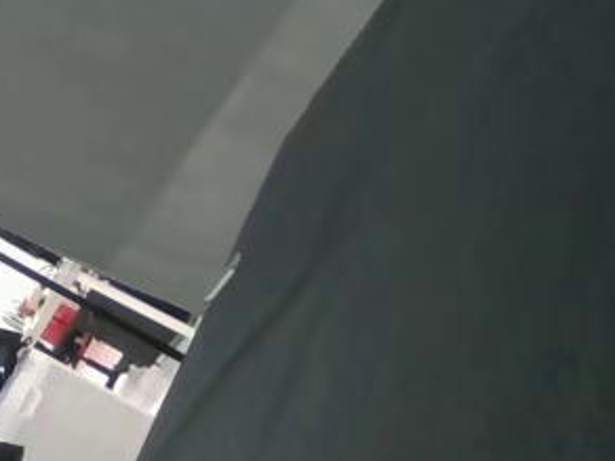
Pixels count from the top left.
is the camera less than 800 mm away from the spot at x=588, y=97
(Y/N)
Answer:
Y
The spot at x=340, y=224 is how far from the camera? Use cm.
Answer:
58.5 cm
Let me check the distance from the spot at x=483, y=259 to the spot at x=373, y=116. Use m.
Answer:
0.300 m
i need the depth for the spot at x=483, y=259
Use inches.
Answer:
14.4 in
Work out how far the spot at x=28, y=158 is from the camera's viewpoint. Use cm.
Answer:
189.1 cm
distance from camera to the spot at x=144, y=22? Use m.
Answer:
1.660 m
